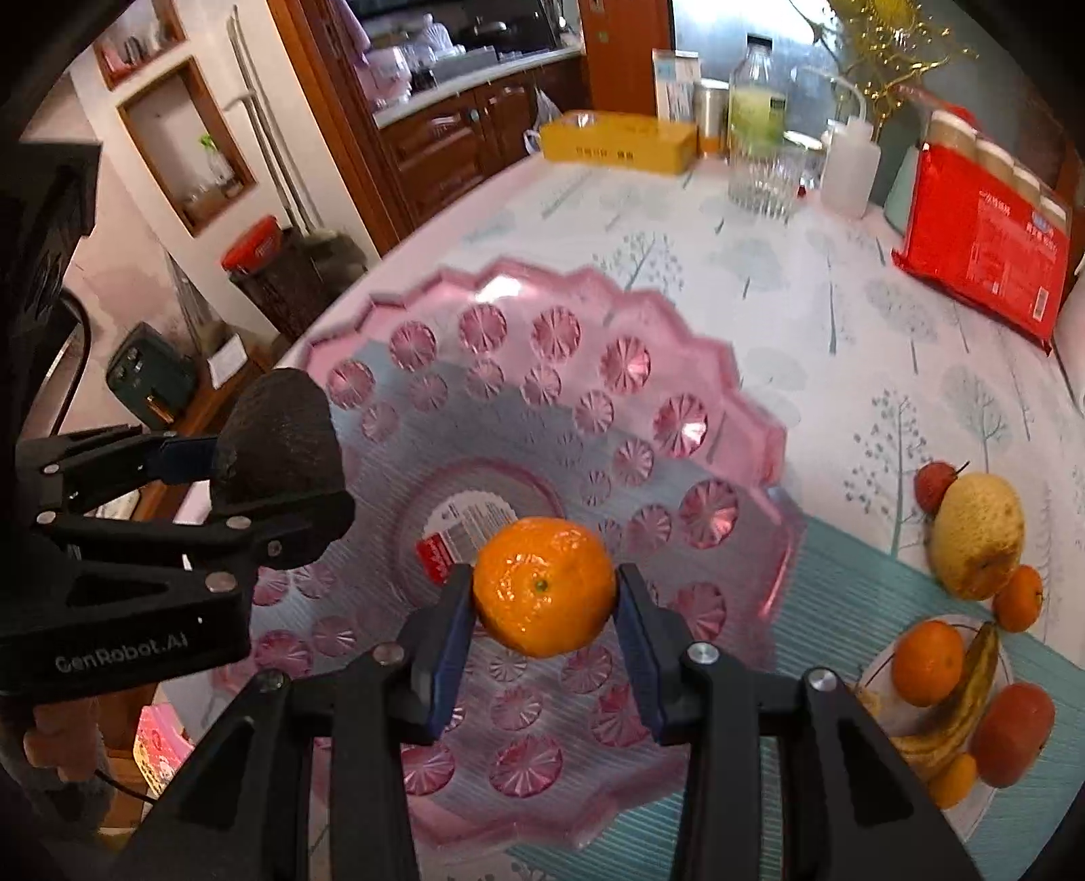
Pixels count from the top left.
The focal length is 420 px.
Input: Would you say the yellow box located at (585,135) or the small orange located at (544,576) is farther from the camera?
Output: the yellow box
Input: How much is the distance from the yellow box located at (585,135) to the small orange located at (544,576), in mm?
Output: 510 millimetres
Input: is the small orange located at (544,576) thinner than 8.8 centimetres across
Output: yes
